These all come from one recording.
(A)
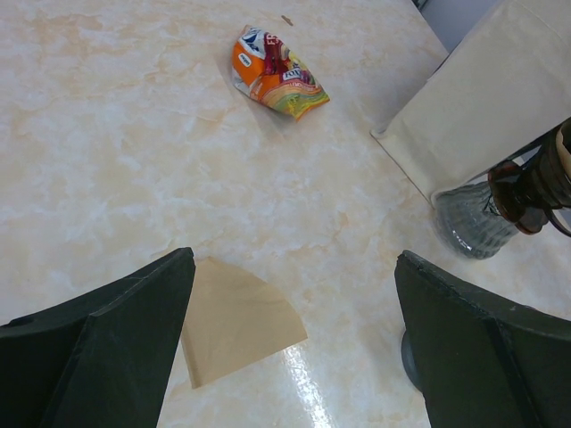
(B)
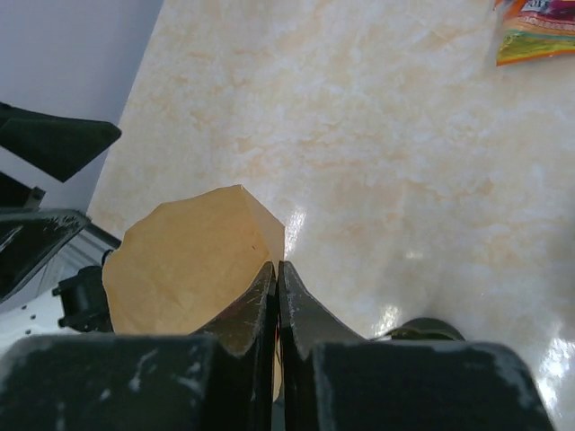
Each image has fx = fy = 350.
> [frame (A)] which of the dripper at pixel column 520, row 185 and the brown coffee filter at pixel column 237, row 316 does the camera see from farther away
The dripper
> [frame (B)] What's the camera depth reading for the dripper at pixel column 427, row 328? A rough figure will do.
38 cm
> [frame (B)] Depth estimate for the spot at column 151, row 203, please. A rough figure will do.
64 cm
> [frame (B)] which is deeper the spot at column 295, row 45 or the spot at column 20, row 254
The spot at column 295, row 45
